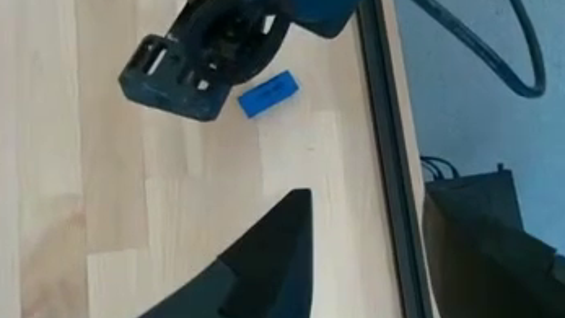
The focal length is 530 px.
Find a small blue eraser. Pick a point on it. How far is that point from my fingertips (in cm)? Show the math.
Where the fingertips would meet: at (369, 219), depth ≈ 10.9 cm
Small blue eraser: at (279, 87), depth ≈ 44.7 cm
Forward = object depth − fingertip depth = 44.7 − 10.9 = 33.8 cm
Right of the fingertips ≈ -4.4 cm
Down from the fingertips ≈ -5.4 cm
Total distance = √(forward² + right² + down²) = √(33.8² + (-4.4)² + (-5.4)²) = 34.5 cm
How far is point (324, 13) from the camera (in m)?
0.237
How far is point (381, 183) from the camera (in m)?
0.451
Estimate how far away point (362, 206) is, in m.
0.444
